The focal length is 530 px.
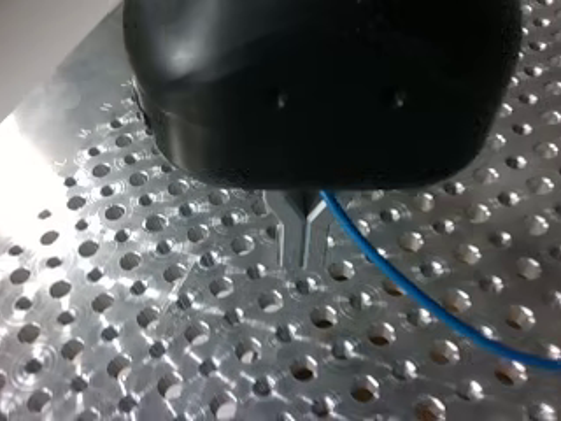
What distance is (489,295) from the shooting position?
7.25 inches

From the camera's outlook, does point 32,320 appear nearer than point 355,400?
No

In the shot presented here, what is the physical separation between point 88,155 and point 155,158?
0.034 metres

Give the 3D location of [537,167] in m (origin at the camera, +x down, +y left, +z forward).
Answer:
(-0.017, -0.101, 0.216)

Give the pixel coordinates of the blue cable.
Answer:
[430, 304]

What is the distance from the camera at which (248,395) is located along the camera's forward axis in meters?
0.173

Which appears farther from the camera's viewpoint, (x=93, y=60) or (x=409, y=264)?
(x=93, y=60)

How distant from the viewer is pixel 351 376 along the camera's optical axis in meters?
0.174

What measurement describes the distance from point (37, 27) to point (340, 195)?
247 millimetres

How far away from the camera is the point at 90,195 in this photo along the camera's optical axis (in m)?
0.234

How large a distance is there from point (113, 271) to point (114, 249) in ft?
0.034

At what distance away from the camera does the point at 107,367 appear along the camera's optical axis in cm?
18.3

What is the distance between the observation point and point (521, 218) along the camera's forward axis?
20.2cm

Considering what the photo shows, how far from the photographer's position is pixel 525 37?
0.880 feet

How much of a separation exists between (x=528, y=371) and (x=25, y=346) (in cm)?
17.2

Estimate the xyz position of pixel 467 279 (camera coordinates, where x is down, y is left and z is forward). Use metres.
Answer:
(0.024, -0.065, 0.189)

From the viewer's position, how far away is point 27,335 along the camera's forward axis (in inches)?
7.63

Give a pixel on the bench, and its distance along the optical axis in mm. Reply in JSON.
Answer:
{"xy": [62, 307], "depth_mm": 200}
